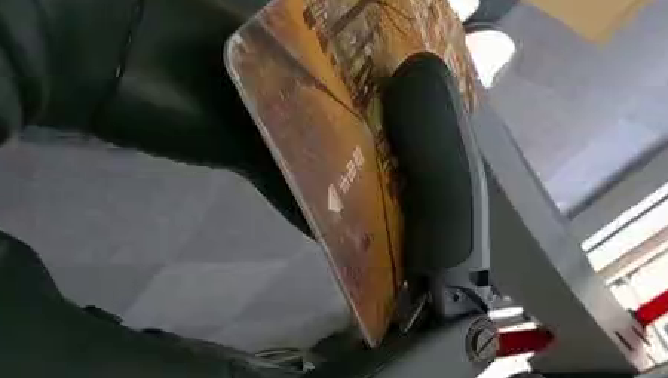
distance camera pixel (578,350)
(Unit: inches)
43.2 in, roughly.
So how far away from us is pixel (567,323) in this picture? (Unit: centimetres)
The depth is 111.3 cm.
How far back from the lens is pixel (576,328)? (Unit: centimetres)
About 109.9 cm.
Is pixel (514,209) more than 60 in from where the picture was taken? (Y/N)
N
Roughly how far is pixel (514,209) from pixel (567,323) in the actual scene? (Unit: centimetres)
Somewhere around 23.6 cm.
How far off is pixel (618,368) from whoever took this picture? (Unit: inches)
Approximately 41.3 in.
